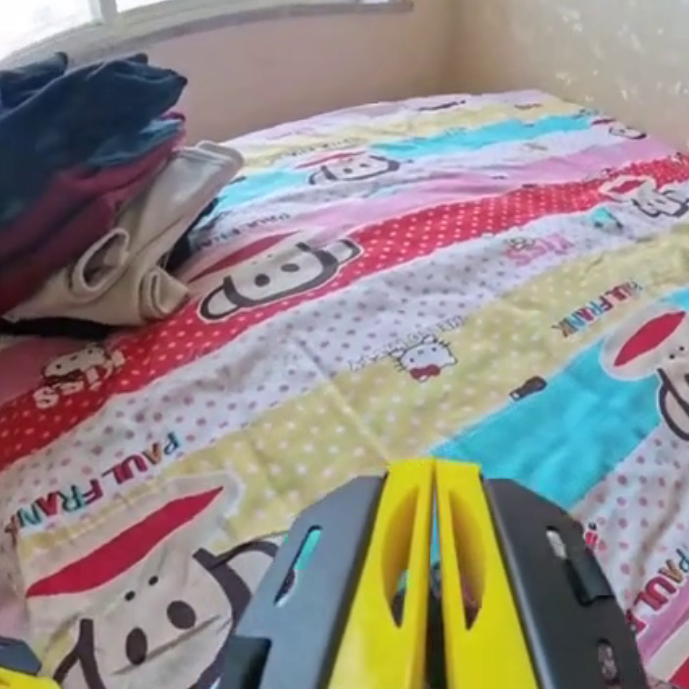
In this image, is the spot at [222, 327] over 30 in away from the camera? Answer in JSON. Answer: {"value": false}
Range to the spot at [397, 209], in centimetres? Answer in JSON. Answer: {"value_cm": 72.1}
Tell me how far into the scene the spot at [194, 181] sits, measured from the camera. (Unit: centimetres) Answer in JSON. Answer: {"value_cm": 63.5}
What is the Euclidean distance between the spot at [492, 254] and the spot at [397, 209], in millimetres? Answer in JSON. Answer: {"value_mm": 188}
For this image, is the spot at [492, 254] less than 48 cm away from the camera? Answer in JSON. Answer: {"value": false}
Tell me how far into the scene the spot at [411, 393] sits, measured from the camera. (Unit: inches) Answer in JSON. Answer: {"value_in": 17.1}
